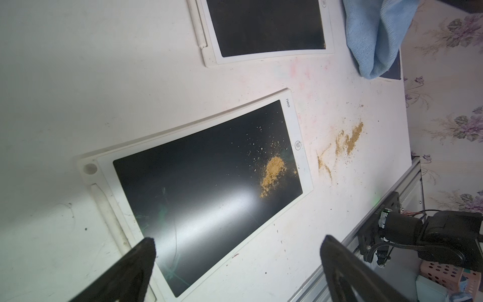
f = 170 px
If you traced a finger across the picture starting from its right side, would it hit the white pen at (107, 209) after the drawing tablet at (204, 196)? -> yes
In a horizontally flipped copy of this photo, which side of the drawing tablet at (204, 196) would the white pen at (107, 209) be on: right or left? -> right
